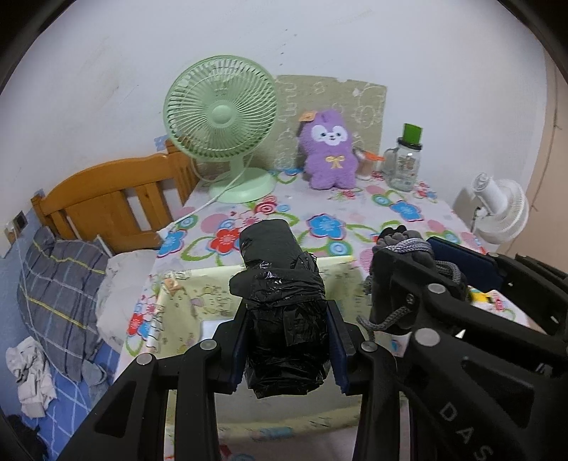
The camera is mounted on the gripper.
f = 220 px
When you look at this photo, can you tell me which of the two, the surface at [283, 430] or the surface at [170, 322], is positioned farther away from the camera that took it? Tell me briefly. The surface at [170, 322] is deeper.
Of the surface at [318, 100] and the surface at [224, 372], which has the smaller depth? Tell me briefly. The surface at [224, 372], I think.
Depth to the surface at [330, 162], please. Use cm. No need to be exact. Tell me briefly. The depth is 49 cm.
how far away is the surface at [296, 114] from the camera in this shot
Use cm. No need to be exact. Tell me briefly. I'd say 52 cm.
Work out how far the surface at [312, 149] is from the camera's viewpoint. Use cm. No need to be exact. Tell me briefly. 50 cm, roughly.
